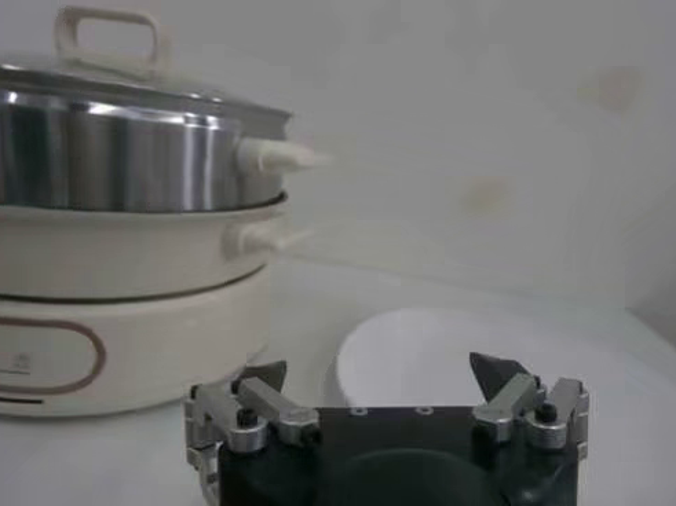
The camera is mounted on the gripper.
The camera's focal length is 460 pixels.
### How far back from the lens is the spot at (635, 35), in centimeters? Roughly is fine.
About 61 centimeters.

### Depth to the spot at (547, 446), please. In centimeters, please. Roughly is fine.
About 14 centimeters.

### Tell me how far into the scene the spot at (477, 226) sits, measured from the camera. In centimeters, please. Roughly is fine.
About 70 centimeters.

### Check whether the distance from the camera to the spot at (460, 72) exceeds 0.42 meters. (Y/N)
Y.

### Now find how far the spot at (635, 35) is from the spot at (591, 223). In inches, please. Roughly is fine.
About 10 inches.

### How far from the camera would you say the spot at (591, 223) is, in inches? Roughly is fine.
About 27 inches.

